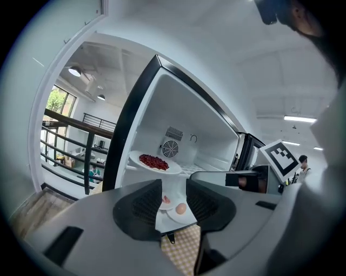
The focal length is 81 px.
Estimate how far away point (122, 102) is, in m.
4.378
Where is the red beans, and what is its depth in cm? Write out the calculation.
Location: (153, 161)
Opposite edges: (139, 158), (168, 166)
Apparent size = √((168 - 139)² + (166 - 158)²) = 30 px
Actual size ≈ 8.3 cm
Depth = focal length · actual size / apparent size = 81 · 8.3 / 30 = 22.4 cm
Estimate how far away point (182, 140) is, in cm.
41.5
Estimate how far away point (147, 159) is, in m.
0.215
